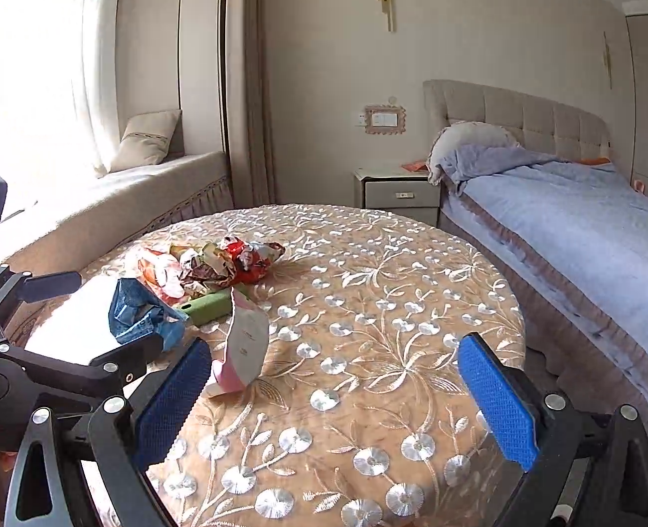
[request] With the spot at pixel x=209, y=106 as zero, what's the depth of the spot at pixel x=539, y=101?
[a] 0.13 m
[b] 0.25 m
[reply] b
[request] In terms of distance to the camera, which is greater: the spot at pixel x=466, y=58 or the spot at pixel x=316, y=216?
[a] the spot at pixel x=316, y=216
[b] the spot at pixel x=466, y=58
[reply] b
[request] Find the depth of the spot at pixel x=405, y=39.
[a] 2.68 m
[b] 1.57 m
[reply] b
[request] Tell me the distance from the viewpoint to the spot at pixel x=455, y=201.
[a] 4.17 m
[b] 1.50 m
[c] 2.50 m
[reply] b
